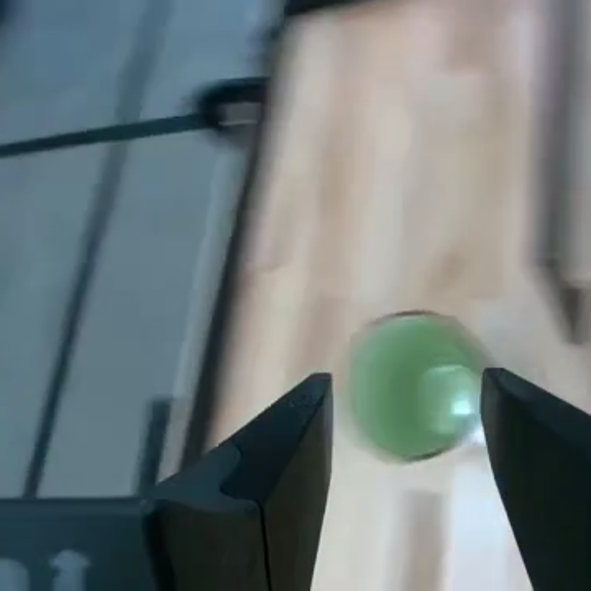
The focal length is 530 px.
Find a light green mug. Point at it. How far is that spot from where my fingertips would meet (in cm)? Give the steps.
Where the fingertips would meet: at (404, 394), depth ≈ 11.0 cm
Light green mug: at (412, 386), depth ≈ 32.8 cm
Forward = object depth - fingertip depth = 32.8 - 11.0 = 21.8 cm
Right of the fingertips ≈ 2.6 cm
Down from the fingertips ≈ 3.3 cm
Straight-line distance = √(forward² + right² + down²) = √(21.8² + 2.6² + 3.3²) = 22.2 cm
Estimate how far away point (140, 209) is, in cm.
190.9
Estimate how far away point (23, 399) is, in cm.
188.7
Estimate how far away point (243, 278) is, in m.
0.52
